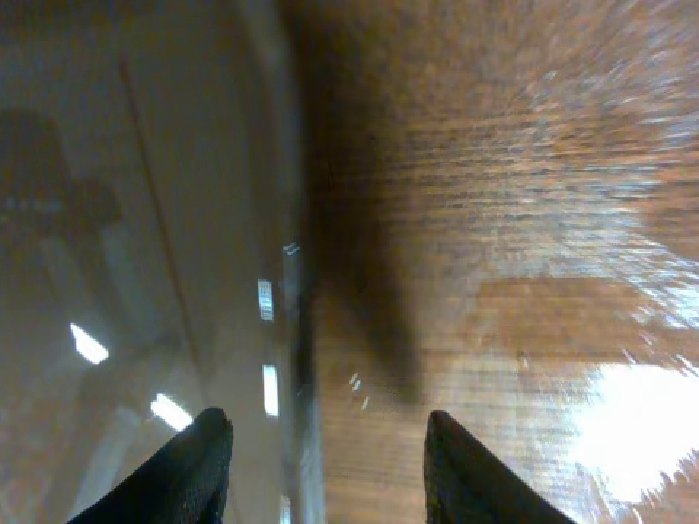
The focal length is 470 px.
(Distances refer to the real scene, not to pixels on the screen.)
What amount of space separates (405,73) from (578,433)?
0.260 ft

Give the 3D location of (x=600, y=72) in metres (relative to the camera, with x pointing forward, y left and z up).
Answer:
(0.075, -0.039, 0.030)

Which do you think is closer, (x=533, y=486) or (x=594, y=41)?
(x=594, y=41)

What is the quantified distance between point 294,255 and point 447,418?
0.043m

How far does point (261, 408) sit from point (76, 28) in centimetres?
9.2

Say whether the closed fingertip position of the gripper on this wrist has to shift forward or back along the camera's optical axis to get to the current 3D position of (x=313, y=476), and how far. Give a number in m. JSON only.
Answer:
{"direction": "forward", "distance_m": 0.025}

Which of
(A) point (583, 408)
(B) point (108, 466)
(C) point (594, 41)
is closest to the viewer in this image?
(C) point (594, 41)

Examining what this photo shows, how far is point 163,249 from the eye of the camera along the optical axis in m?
0.103

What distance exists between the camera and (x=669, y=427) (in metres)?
0.094

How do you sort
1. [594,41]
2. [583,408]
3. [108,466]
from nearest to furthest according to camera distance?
[594,41]
[583,408]
[108,466]

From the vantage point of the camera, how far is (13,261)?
0.114 meters

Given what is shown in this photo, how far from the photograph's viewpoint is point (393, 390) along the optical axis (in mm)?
106

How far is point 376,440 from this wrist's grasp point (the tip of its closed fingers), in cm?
2.2

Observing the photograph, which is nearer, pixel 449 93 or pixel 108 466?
pixel 449 93

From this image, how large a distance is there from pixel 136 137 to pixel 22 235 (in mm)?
44

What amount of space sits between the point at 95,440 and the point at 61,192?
7.4 centimetres

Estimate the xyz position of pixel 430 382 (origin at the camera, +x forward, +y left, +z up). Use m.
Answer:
(0.103, -0.017, -0.026)

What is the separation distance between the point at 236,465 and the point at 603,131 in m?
0.114

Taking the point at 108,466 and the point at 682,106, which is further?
the point at 108,466

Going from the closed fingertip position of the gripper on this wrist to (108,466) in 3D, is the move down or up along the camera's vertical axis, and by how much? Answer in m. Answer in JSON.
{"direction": "down", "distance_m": 0.027}

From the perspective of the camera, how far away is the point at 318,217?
0.308ft

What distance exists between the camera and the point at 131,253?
0.105 meters

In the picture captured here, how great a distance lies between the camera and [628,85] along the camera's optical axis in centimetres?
7.5

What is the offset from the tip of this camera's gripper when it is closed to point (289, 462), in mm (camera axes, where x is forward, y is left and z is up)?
(25, 10, -17)

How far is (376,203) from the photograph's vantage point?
9.1 cm

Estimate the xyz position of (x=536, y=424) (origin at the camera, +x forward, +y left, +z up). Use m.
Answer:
(0.101, -0.039, -0.034)

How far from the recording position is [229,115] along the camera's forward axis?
0.089 metres
